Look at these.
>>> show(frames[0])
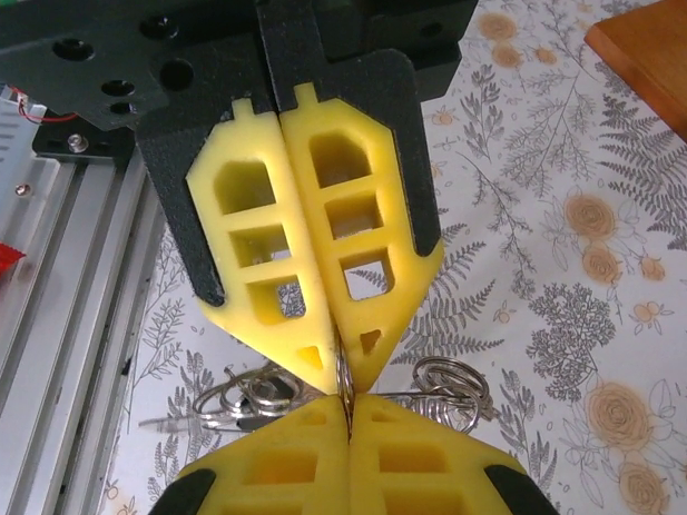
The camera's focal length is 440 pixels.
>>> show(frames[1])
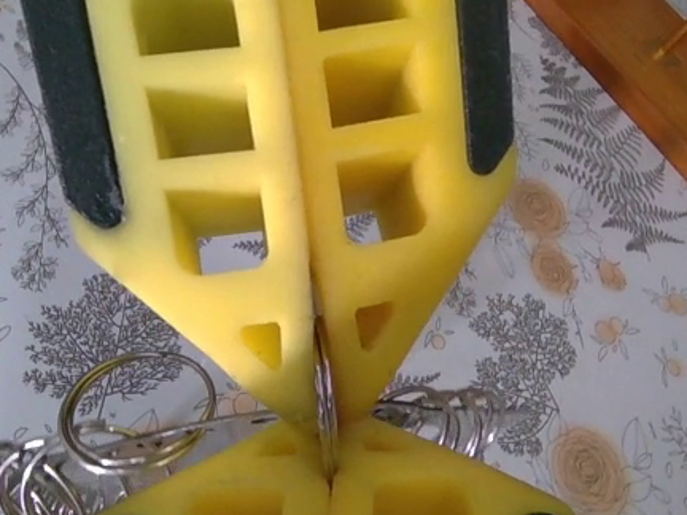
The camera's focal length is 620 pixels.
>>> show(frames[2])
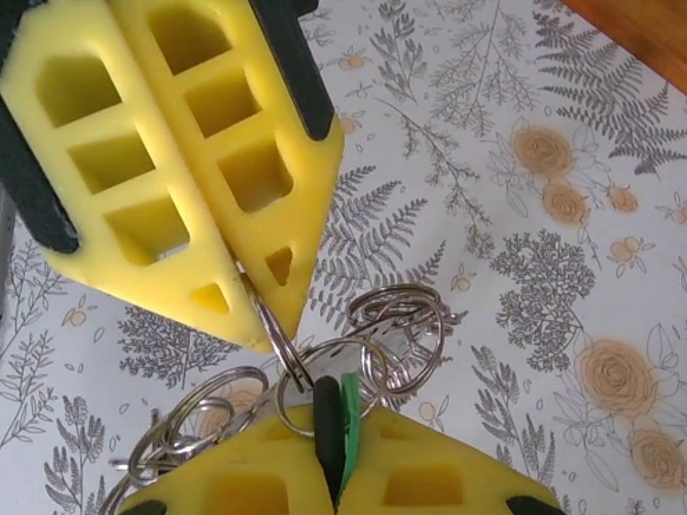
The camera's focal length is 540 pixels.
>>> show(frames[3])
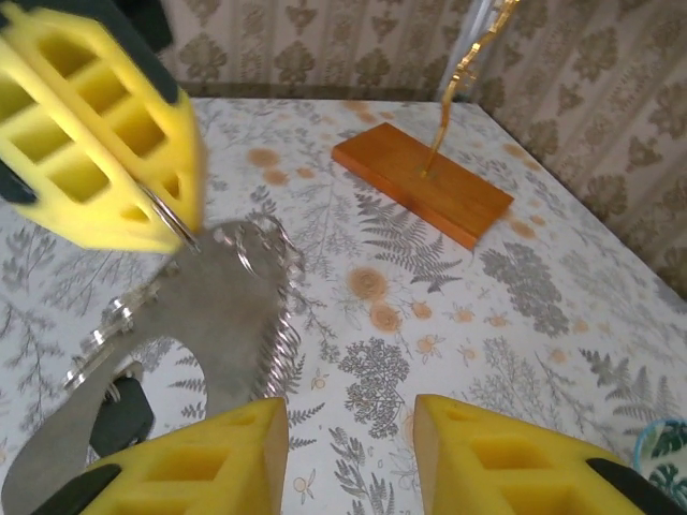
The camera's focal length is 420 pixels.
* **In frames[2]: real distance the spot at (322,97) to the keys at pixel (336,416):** 50 mm
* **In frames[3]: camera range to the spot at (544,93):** 656 mm
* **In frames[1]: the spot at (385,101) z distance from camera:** 78 mm
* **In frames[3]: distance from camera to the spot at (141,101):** 107 mm
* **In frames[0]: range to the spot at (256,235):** 92 mm
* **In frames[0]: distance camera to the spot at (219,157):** 82 mm
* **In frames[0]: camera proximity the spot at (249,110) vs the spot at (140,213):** the spot at (249,110)
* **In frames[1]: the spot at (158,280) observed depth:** 68 mm
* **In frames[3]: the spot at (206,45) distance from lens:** 605 mm
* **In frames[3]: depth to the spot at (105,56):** 104 mm
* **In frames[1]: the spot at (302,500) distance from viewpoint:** 69 mm
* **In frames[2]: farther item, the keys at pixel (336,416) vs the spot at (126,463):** the spot at (126,463)
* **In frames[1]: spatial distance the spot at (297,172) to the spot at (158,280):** 20 mm
